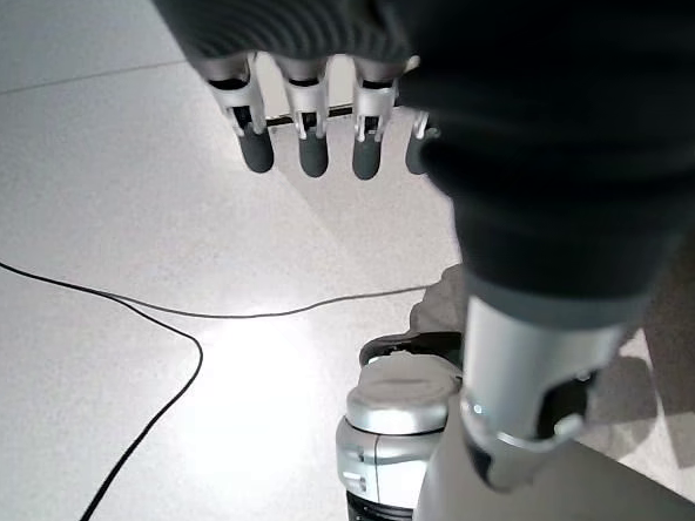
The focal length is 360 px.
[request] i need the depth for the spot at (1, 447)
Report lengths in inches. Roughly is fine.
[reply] about 22 in
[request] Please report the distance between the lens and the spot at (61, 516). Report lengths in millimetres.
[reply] about 536 mm
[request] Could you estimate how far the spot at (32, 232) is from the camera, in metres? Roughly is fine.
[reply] about 0.66 m
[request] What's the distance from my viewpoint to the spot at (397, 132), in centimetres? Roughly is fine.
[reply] about 65 cm
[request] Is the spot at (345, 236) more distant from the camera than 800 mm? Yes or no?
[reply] no
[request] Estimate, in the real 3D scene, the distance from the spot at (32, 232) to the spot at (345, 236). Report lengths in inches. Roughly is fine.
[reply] about 23 in
